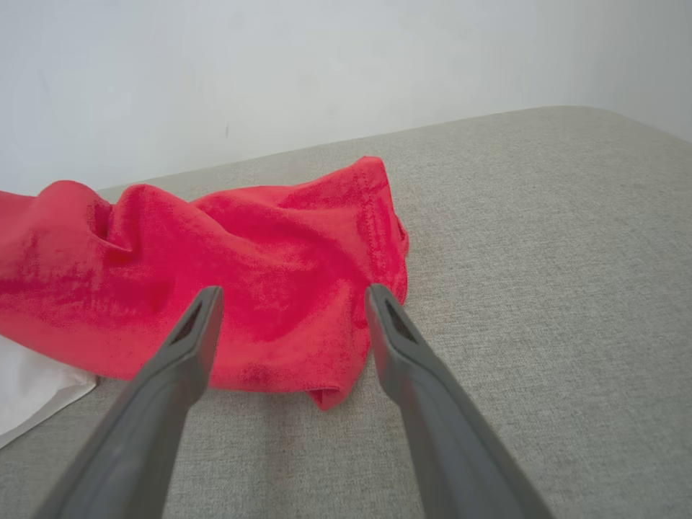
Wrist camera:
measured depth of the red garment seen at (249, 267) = 19.1 centimetres
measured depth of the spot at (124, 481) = 5.2 centimetres
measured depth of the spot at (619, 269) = 21.1 centimetres
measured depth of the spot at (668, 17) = 59.5 centimetres
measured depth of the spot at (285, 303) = 19.0 centimetres
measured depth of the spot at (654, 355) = 16.9 centimetres
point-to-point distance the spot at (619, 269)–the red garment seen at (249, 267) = 20.8 centimetres
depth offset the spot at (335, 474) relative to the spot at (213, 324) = 4.6 centimetres
